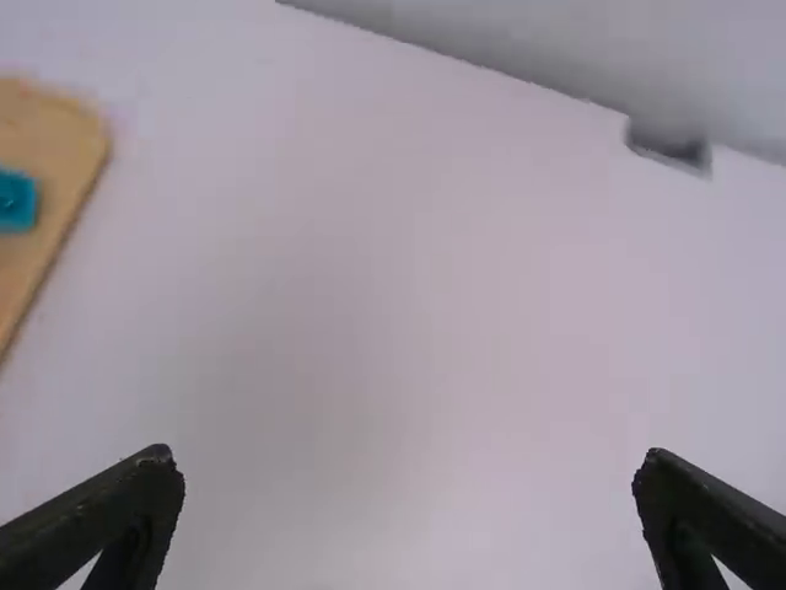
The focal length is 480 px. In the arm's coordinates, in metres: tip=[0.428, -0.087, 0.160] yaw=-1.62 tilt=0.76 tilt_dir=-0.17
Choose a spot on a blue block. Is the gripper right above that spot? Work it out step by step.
Blue block: at (14, 200)
Where the gripper would land: (367, 454)
Error right in the image: about -0.207 m
Error up in the image: about 0.139 m
Image right, in the arm's axes = (cos(yaw), sin(yaw)) = (cos(-1.62), sin(-1.62)) = (-0.049, -0.999)
Image up, in the arm's axes = (-sin(yaw), cos(yaw)) = (0.999, -0.049)
Move = error right * image right + error up * image up = -0.207 * (-0.049, -0.999) + 0.139 * (0.999, -0.049) = (0.149, 0.200) m
New position = tip + move = (0.428, -0.087) + (0.149, 0.200) = (0.577, 0.113) m
Length of the move = sqrt(0.149^2 + 0.200^2) = 0.249 m
Lined up (within 0.02 m)? 0.249 >= 0.02, so no
